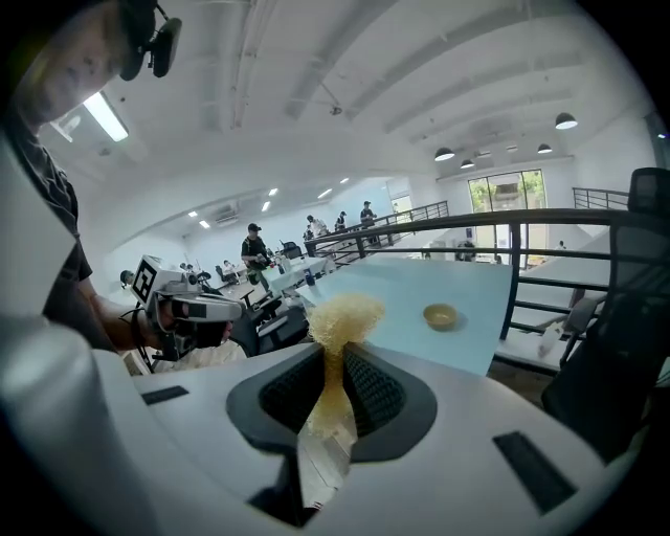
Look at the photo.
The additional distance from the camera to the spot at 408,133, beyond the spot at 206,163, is 1.93 m.
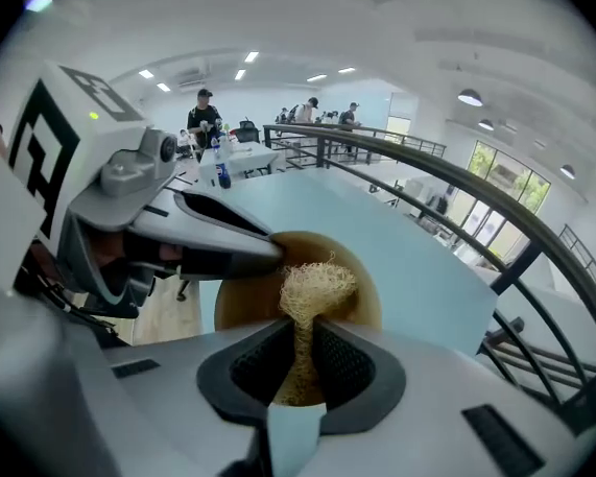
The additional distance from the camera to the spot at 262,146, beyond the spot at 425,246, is 1.41 m.
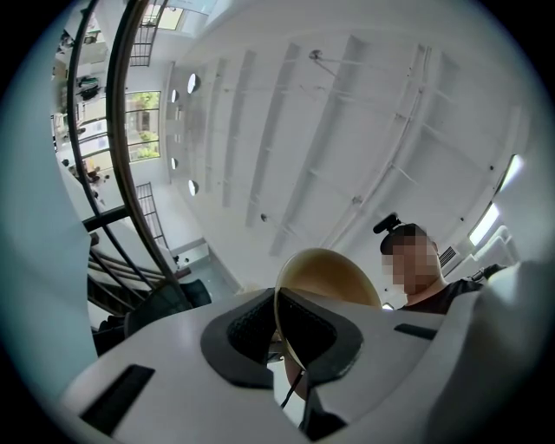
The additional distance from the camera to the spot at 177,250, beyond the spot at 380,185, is 1.97 m.
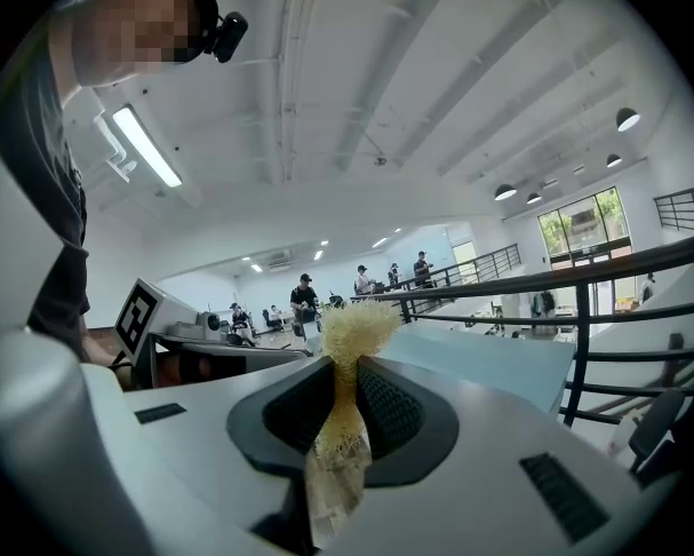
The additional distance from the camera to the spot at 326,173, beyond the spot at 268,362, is 3.15 m.
